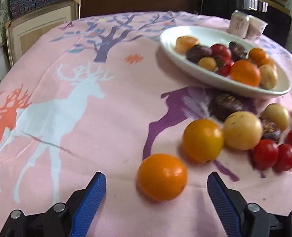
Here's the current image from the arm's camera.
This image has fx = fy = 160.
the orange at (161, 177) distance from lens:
10.6 cm
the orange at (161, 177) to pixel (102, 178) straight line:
4.4 cm
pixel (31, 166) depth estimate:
12.9 cm
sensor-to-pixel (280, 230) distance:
4.7 cm
